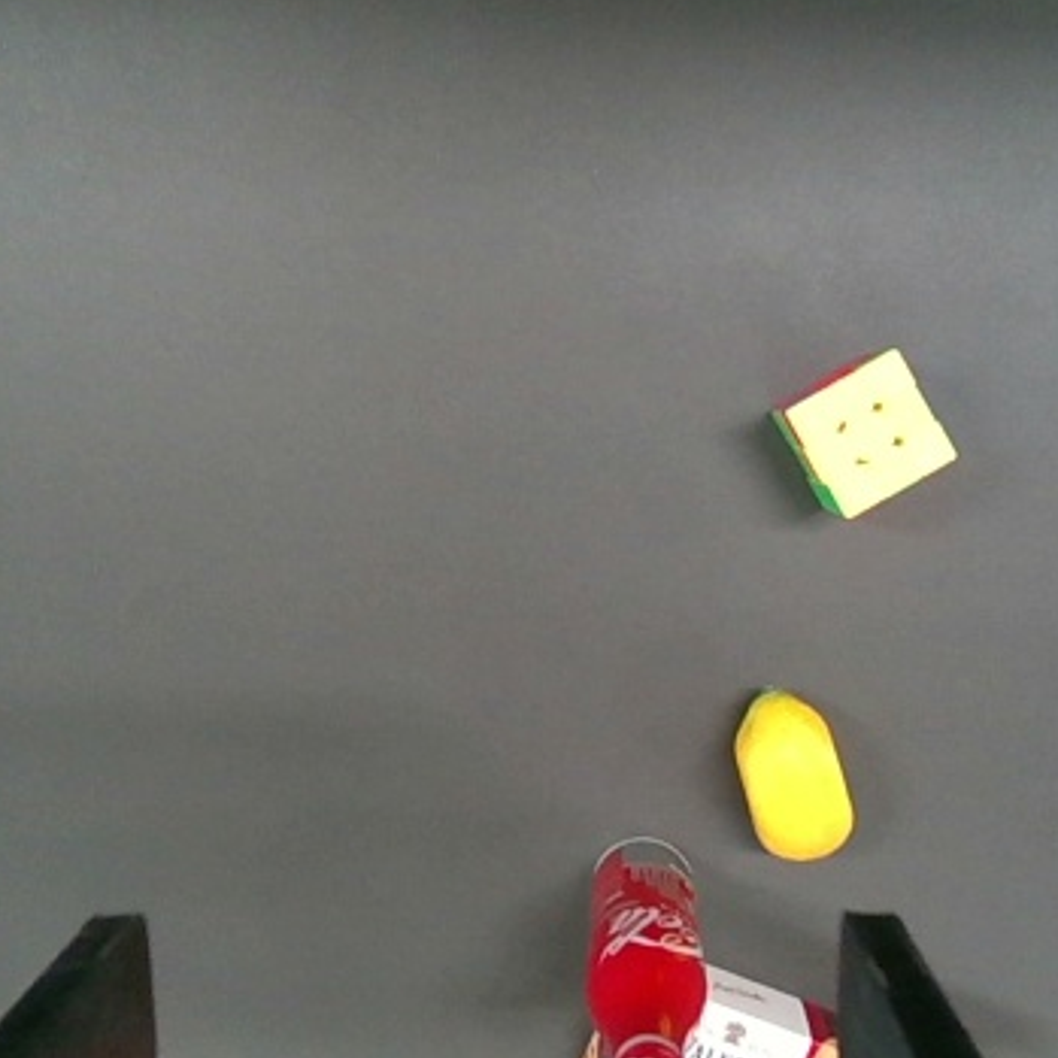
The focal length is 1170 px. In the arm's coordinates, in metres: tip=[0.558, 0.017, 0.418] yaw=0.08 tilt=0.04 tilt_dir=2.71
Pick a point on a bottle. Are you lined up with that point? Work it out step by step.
Bottle: at (644, 986)
Spot straight below the gripper: (573, 548)
Offset right in the image ≈ 0.029 m
Offset up in the image ≈ -0.163 m
Image right, in the arm's axes = (cos(yaw), sin(yaw)) = (cos(0.08), sin(0.08)) = (0.997, 0.080)
Image up, in the arm's axes = (-sin(yaw), cos(yaw)) = (-0.080, 0.997)
Move = offset right · image right + offset up · image up = 0.029 · (0.997, 0.080) + (-0.163) · (-0.080, 0.997) = (0.042, -0.160) m
Target = tip + move = (0.558, 0.017) + (0.042, -0.160) = (0.600, -0.143) m
Length of the move = √(0.042² + (-0.160)²) = 0.165 m
Lined up (within 0.02 m)? 0.165 ≥ 0.02, so no
